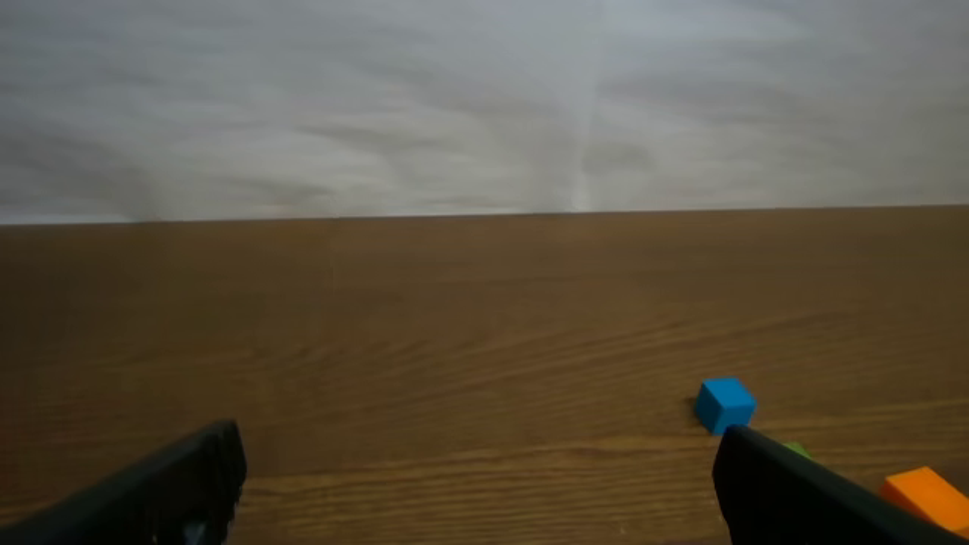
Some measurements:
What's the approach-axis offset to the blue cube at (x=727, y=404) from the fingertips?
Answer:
19.6 centimeters
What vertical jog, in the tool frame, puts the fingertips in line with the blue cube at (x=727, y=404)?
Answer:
down 15.3 centimeters
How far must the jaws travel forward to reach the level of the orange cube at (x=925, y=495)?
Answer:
9.1 centimeters
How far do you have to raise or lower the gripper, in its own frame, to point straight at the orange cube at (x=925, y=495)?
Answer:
down 10.9 centimeters
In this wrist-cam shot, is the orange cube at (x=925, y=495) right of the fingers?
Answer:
yes
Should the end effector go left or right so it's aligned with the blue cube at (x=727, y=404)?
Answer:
right
